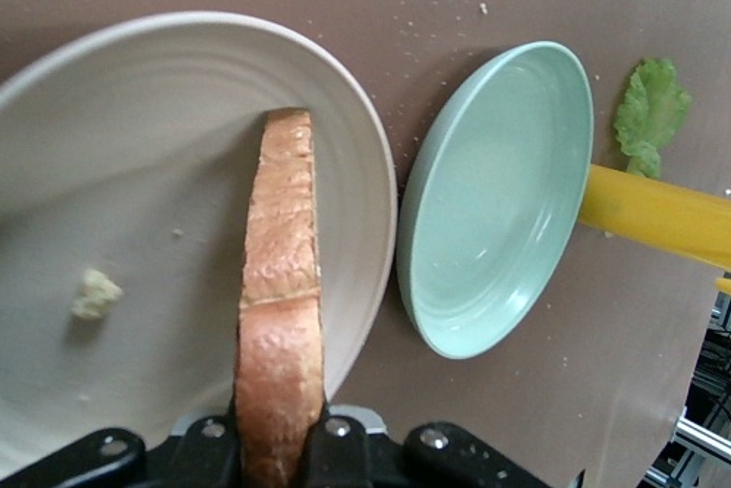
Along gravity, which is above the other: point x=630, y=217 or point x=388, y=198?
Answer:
Point x=630, y=217
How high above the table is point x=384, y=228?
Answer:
1.8 cm
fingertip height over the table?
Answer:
7.6 cm
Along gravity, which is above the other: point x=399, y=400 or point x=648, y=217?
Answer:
Point x=648, y=217
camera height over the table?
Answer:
18.0 cm
